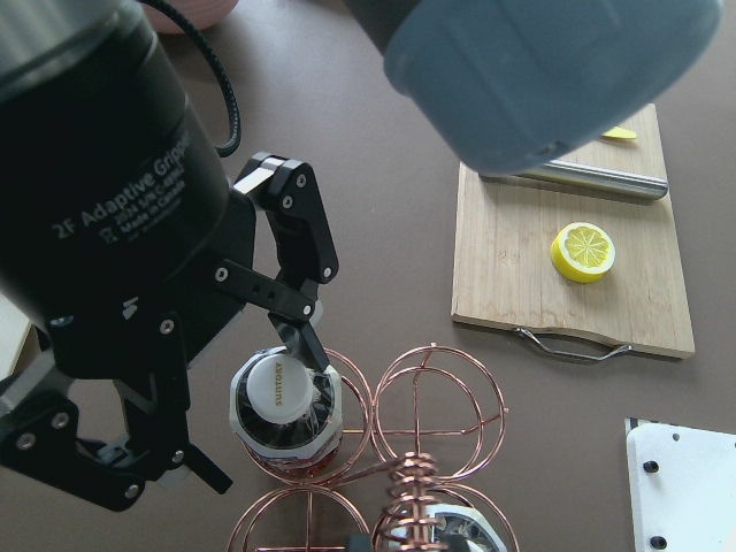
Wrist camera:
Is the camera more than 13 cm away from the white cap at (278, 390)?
yes

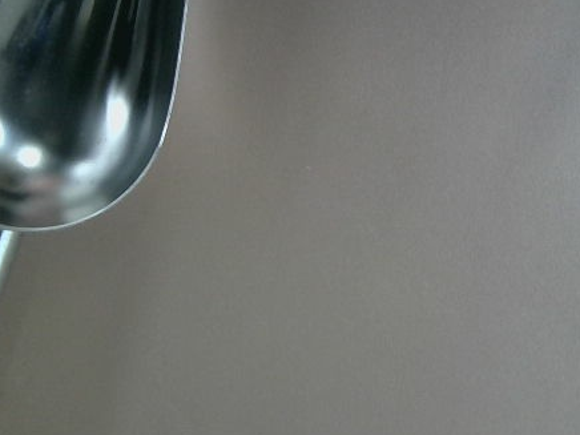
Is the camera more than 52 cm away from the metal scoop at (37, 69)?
no

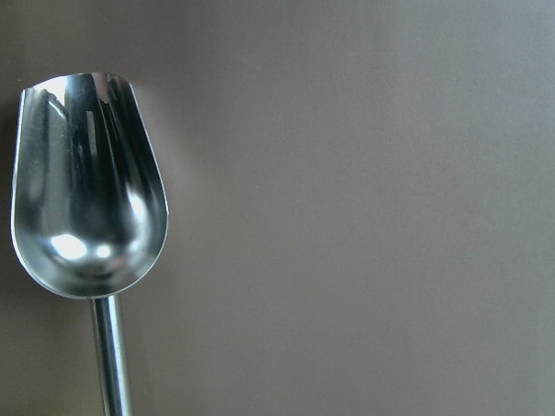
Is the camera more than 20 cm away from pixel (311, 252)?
yes

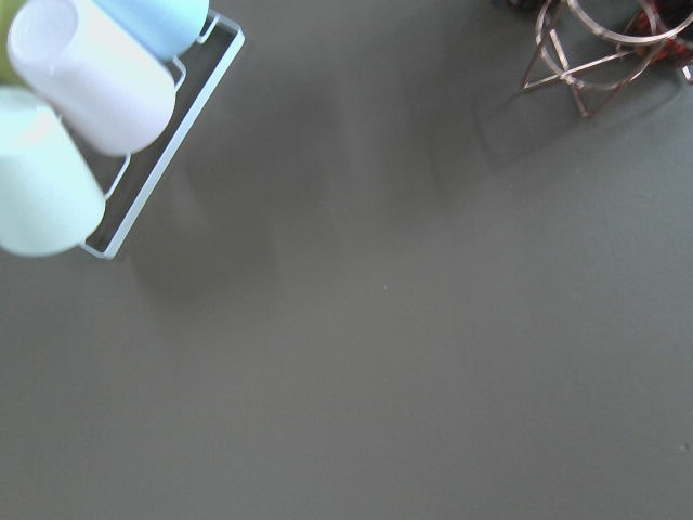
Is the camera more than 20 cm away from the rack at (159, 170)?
yes

